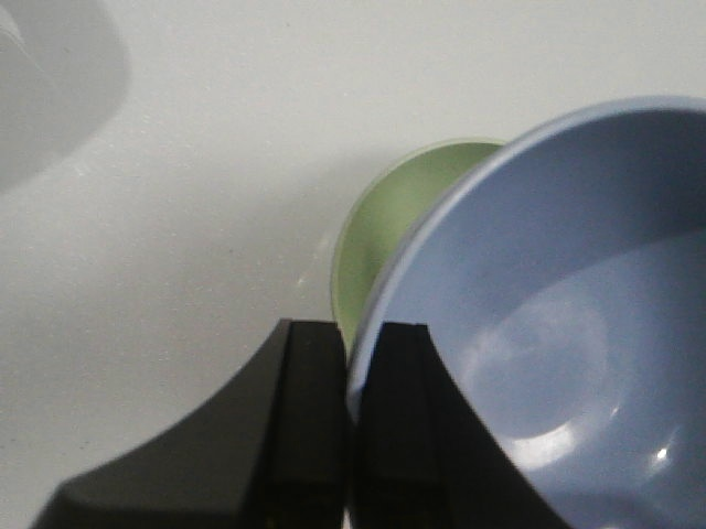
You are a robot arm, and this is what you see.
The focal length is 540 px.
Figure out whether the spot at (x=641, y=330) or the spot at (x=147, y=305) is nearer the camera. Answer: the spot at (x=641, y=330)
Please tell me the depth of the spot at (x=501, y=162) as seen from the camera. I need it in inches. Roughly is fine. Say it as you would aloud. Answer: five inches
Compute the depth of the spot at (x=163, y=166) in camera coordinates. I need it in inches. Roughly is fine. Say it as you would aloud. Answer: eleven inches
dist the spot at (x=242, y=362) to the spot at (x=163, y=166) (inches)? Roughly is fine. Say it as you would aloud. Answer: four inches
